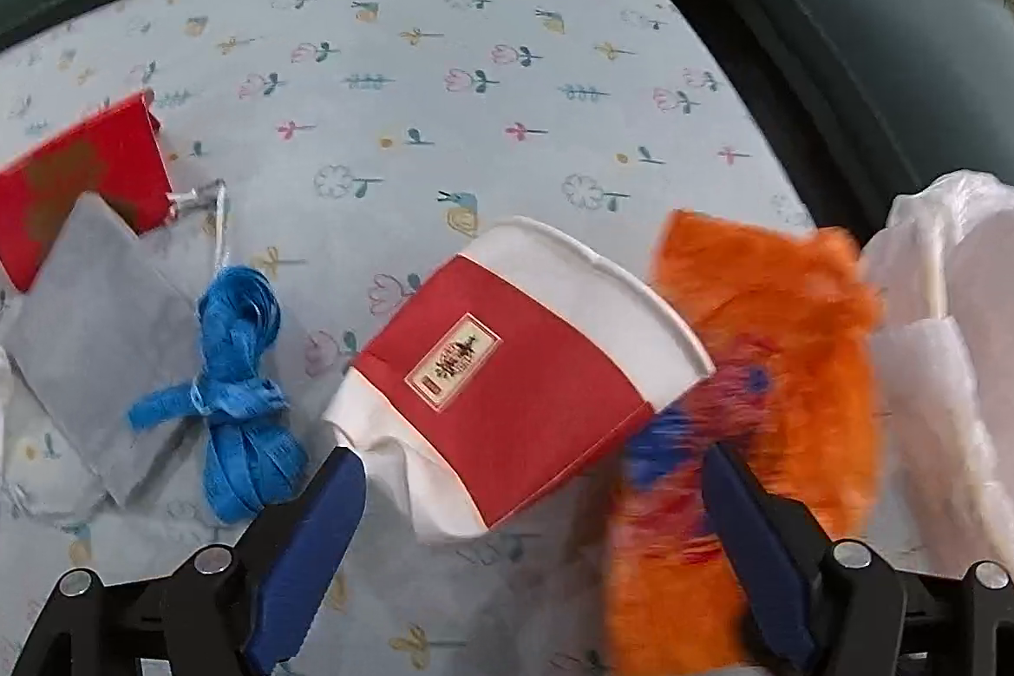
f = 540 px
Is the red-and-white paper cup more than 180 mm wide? No.
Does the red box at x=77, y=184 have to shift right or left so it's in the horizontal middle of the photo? right
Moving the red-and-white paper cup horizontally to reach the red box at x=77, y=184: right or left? left
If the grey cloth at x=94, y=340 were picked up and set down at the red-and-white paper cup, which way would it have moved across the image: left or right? right
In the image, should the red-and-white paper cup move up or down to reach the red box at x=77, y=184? up
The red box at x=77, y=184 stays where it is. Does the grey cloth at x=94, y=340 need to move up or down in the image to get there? up
